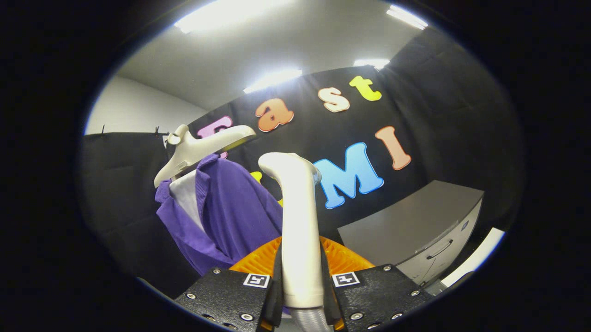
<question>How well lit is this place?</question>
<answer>Brightly lit by ceiling lights</answer>
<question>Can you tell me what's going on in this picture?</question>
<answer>A gripper holds a cream-coloured object in front of a purple garment on a hanger, with colourful letters on a black wall behind and a grey cabinet to the right.</answer>
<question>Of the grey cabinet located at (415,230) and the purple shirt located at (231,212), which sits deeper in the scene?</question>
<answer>the grey cabinet</answer>
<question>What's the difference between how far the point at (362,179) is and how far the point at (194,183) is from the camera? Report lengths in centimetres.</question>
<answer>48.8cm</answer>
